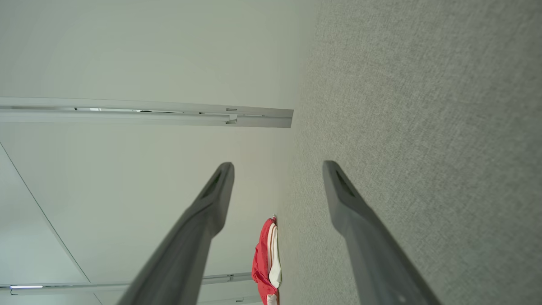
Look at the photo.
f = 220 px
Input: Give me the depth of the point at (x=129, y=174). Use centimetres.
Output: 83.2 cm.
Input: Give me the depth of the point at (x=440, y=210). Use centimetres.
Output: 12.8 cm.
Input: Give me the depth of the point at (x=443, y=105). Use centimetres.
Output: 12.4 cm.
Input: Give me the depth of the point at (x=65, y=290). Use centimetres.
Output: 115.1 cm.
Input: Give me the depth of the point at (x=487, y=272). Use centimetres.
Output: 10.5 cm.
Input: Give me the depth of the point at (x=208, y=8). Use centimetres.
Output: 58.2 cm.
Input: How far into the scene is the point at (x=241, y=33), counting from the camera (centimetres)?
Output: 62.6 cm.
